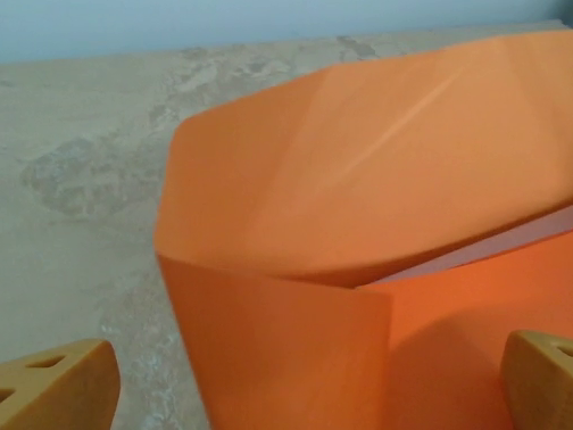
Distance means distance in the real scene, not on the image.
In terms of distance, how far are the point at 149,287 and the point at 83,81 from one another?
22.0 centimetres

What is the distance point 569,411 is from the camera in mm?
72

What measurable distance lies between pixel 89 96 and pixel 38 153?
74mm

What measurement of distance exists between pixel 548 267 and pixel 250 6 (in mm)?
447

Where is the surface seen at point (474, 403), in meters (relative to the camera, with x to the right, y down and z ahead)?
(0.042, 0.042, 0.100)

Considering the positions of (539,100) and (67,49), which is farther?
(67,49)

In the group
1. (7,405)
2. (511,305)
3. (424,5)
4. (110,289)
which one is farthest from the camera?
(424,5)

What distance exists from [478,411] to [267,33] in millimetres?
494

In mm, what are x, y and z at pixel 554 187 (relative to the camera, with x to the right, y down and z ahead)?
(90, -9, 145)

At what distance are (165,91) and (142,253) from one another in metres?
0.17

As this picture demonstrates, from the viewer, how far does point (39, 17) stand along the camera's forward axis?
418mm

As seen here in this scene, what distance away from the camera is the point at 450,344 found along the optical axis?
0.11 m

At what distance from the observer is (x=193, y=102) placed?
38.6cm

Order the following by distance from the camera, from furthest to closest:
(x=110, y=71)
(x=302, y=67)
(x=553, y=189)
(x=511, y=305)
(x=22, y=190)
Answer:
(x=302, y=67)
(x=110, y=71)
(x=22, y=190)
(x=553, y=189)
(x=511, y=305)

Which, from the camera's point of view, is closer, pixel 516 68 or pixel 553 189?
pixel 516 68

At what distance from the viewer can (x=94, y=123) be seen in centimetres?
35.6

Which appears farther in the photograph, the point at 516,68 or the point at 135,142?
the point at 135,142

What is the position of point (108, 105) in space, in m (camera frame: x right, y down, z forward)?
(-0.149, -0.092, 0.372)

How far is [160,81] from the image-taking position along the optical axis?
0.40 metres

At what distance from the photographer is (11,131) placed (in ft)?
1.12

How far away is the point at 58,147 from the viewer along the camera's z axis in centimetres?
33.6

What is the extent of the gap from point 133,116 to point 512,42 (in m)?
0.31

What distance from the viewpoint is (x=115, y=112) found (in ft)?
1.20
